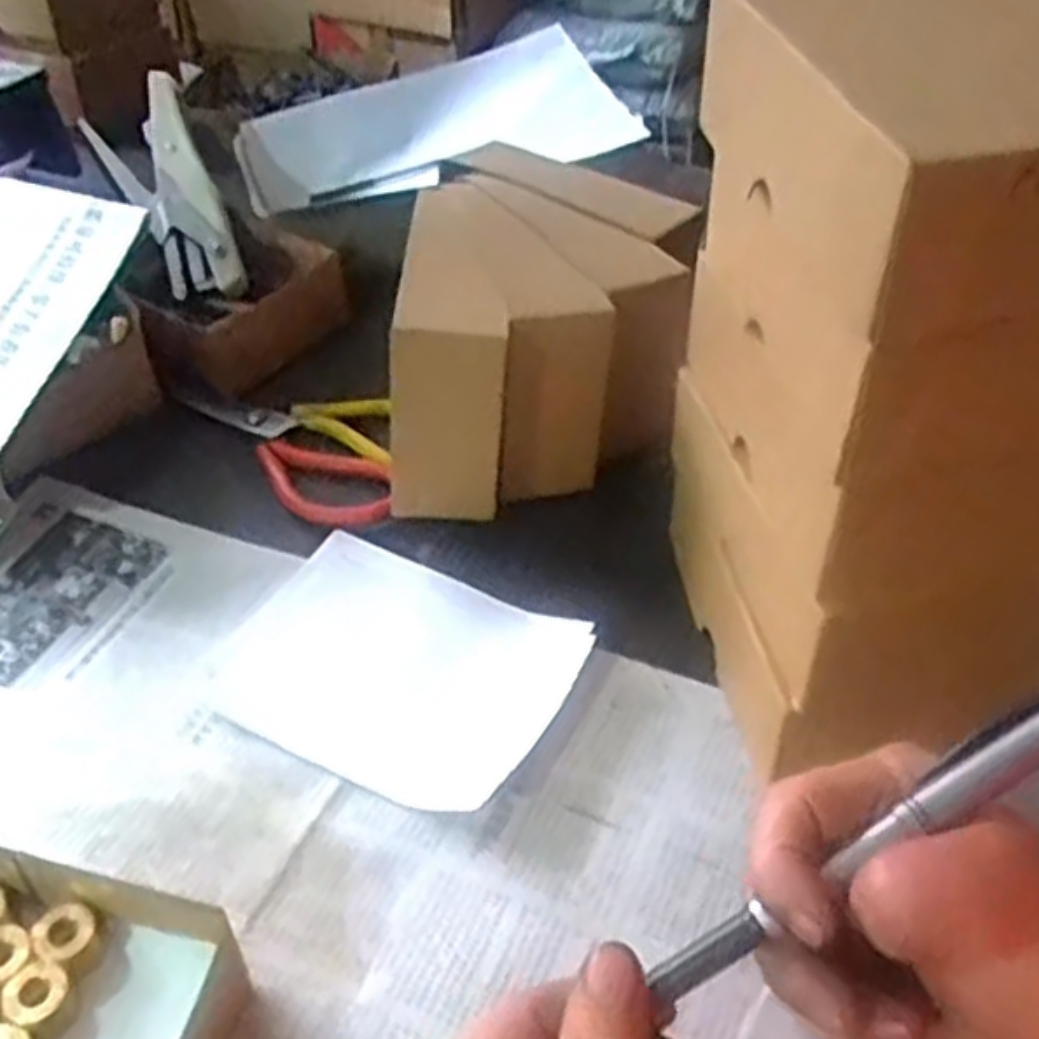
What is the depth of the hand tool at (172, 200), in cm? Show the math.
Opposite edges: (150, 71), (239, 295)
Real size across the line of sight ≈ 16.3 cm
Size in pixels = √((239 − 150)² + (295 − 71)²) = 241 px
Focal length ≈ 1110 px
Depth = focal length × real size ÷ size in pixels = 1110 × 16.3 ÷ 241 = 75.1 cm
